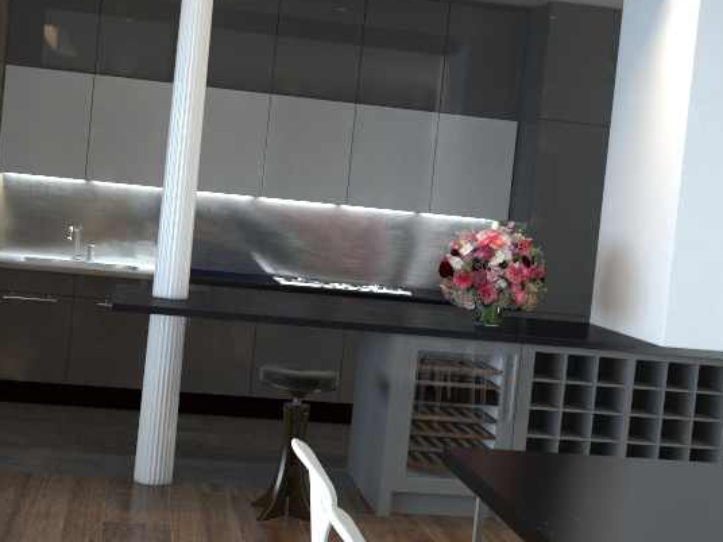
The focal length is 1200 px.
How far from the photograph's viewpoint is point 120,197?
8454mm

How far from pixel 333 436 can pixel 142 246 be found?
2036mm

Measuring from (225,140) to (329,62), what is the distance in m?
0.91

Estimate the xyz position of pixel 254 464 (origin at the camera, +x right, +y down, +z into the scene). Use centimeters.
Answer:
(-60, 107, 666)

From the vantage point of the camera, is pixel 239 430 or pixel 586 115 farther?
pixel 586 115

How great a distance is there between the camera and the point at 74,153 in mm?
8013

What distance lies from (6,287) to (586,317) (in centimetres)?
389

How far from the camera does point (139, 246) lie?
8.50 m

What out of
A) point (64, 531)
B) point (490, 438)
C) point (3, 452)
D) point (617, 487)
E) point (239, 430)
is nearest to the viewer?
point (617, 487)

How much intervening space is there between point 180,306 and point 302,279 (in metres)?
2.75

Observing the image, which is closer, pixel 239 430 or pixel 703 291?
pixel 703 291

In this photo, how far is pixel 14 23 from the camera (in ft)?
25.9

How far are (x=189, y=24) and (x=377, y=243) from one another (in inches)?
128

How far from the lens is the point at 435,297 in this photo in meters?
8.16

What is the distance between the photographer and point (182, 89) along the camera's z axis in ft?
19.3

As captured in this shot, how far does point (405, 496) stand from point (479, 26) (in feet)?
12.6

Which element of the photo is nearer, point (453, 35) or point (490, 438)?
point (490, 438)

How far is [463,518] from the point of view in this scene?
19.5 ft

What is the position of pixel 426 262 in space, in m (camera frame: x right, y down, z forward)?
(0.48, -0.07, 8.88)

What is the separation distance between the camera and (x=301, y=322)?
223 inches

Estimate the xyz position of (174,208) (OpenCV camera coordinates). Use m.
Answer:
(-0.93, -0.31, 5.92)

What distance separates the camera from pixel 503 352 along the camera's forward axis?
5.90 m

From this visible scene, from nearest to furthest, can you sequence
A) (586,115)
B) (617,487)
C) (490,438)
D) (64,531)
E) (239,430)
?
(617,487) → (64,531) → (490,438) → (239,430) → (586,115)
